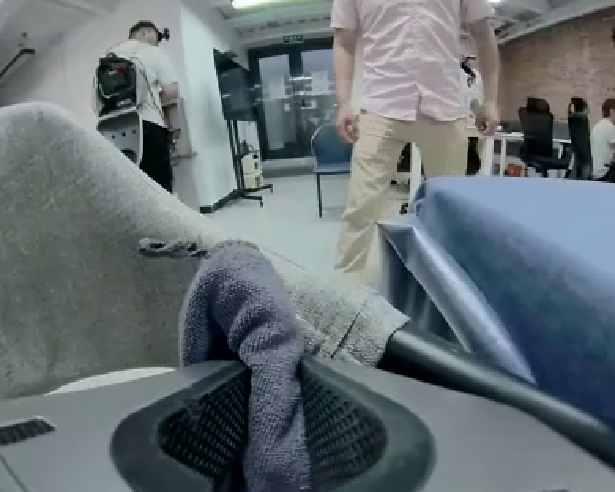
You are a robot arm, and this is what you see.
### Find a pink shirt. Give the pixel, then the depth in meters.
column 406, row 38, 0.57 metres

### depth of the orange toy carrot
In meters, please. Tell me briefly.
I can't answer that: there isn't an orange toy carrot in the photo.

